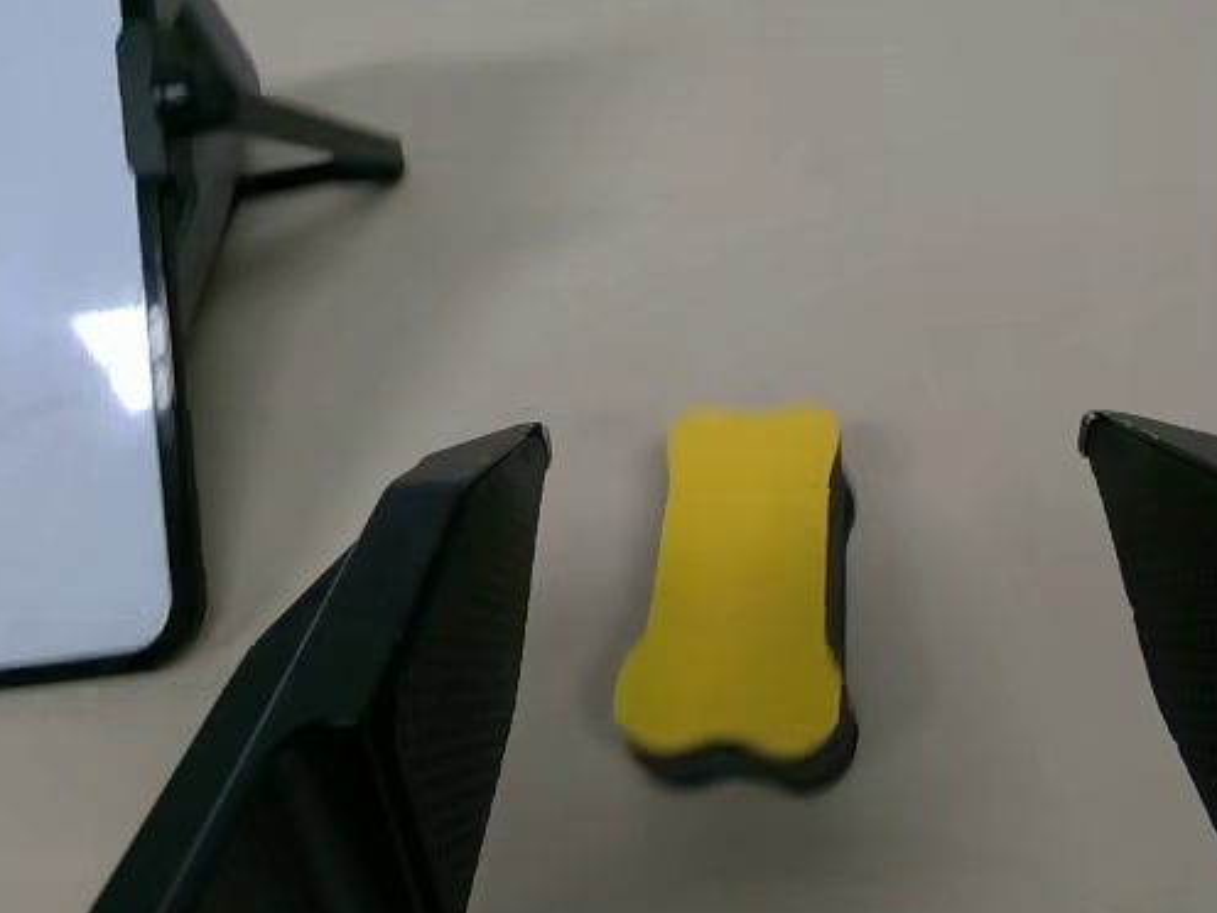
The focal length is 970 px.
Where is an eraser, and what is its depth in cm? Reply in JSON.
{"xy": [742, 592], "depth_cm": 16.7}
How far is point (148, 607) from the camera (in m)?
0.187
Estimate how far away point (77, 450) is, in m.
0.189
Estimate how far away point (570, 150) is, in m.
0.288
